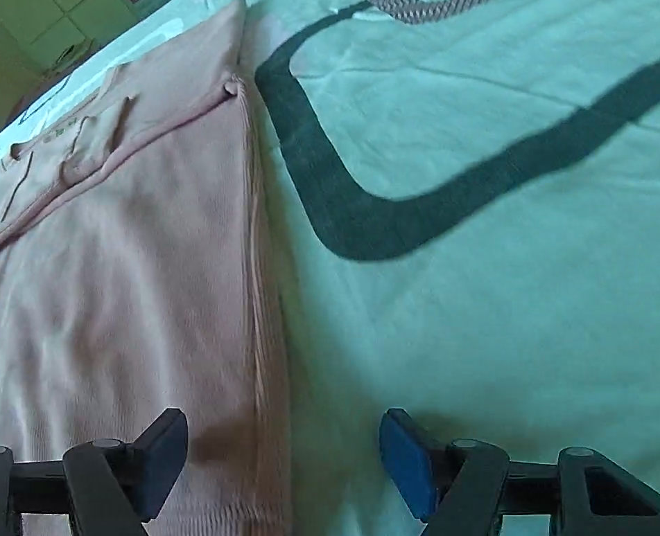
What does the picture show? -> A dusty pink garment lies on a teal sheet with a dark angular stripe, with two dark gripper fingers at the bottom of the view.
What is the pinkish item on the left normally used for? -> Wearing as clothing
How far off is the bedsheet seen at (x=562, y=268) from whoever took this picture in mm? Format: JSON -> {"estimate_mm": 165}
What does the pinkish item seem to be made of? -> It seems to be made of soft, ribbed knit fabric.
Work out how far the point at (x=186, y=275) is from the camera's viewpoint. I need it in mm. Format: JSON -> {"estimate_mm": 242}
